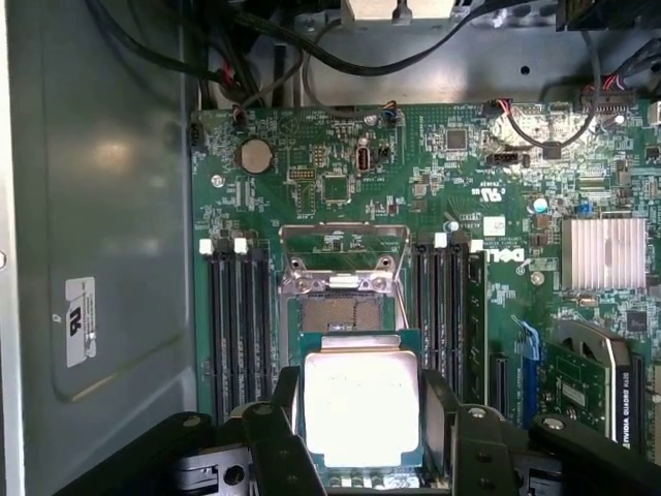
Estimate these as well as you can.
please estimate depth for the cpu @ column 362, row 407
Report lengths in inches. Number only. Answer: 5.2
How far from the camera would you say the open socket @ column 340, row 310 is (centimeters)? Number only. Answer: 24.9
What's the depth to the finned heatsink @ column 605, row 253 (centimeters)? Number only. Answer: 23.8
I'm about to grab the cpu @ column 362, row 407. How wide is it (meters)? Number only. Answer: 0.038
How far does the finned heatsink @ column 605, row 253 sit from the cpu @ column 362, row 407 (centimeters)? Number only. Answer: 19.2
